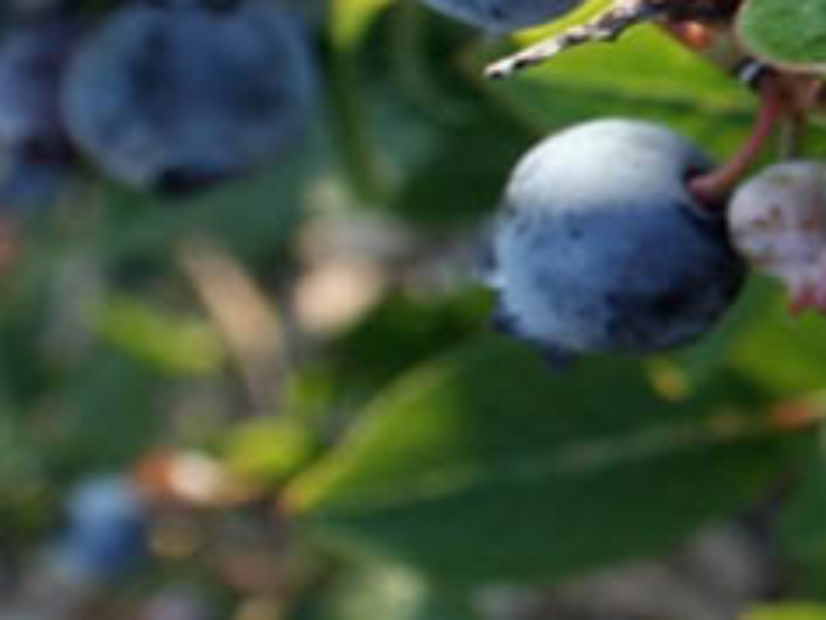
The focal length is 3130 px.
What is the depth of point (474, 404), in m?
0.200
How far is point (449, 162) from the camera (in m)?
0.239
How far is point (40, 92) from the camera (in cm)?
18.8
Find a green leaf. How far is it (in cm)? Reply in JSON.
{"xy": [544, 467], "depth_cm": 20.3}
